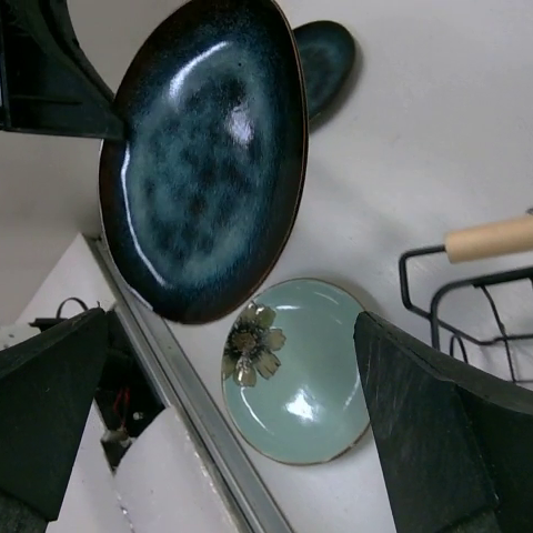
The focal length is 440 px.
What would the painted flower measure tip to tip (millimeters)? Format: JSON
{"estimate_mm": 97}

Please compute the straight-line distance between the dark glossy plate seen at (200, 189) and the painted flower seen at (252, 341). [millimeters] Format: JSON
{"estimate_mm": 294}

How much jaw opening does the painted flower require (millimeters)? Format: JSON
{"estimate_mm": 58}

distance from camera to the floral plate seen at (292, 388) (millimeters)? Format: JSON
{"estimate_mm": 483}

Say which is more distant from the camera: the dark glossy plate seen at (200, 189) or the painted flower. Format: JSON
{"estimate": "painted flower"}

